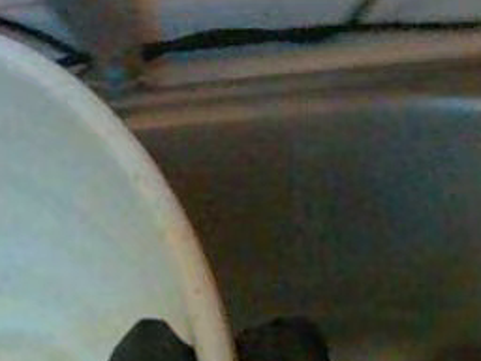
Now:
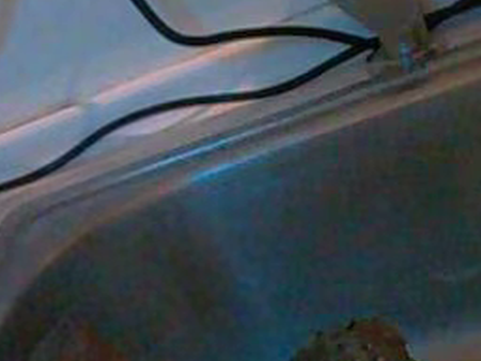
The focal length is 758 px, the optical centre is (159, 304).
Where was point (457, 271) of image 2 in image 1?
hidden
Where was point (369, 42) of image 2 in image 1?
[80, 56]
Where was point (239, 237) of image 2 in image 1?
out of view
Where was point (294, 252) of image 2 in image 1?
out of view
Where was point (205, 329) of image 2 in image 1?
out of view
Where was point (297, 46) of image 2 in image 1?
[8, 40]
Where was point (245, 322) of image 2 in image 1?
out of view
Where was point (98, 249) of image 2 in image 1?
out of view
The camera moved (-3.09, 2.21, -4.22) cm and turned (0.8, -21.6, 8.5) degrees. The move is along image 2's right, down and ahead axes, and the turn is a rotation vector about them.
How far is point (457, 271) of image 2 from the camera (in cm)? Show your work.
In image 1: hidden, so can't triangulate
Depth by eye: about 44.7 cm
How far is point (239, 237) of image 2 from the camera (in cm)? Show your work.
In image 1: out of view, so can't triangulate
Depth by eye: about 45.0 cm
